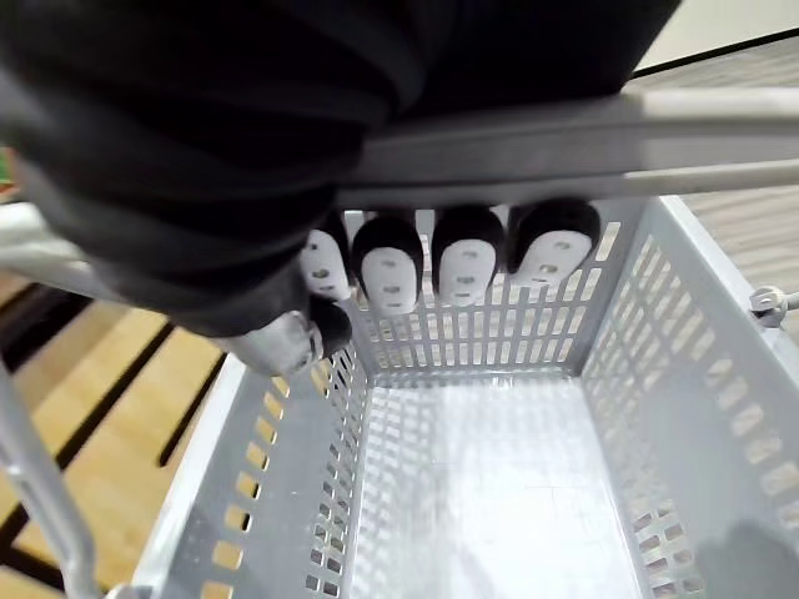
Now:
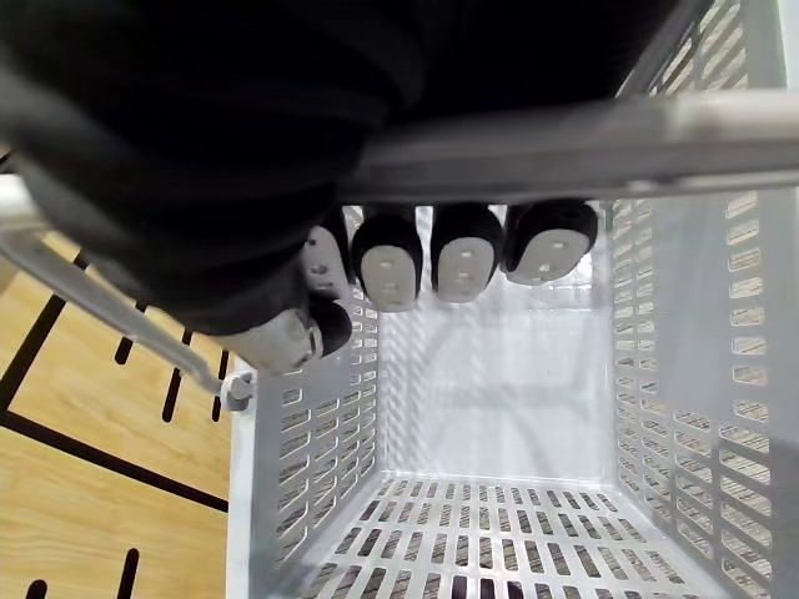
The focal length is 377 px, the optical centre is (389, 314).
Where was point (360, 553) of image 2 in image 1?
out of view
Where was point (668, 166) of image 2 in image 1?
moved
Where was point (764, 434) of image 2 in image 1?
out of view
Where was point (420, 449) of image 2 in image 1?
out of view
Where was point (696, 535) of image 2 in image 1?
out of view
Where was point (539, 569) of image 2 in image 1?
out of view
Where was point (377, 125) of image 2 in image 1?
on the gripper
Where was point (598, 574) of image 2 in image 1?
out of view
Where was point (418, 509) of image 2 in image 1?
out of view
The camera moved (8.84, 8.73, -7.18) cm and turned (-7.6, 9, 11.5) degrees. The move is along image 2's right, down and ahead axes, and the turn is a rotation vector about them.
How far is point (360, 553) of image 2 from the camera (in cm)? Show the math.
In image 1: out of view, so can't triangulate
Depth ≈ 23.9 cm
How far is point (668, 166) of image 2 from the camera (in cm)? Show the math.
In image 1: it moved, so can't triangulate
Depth ≈ 5.9 cm
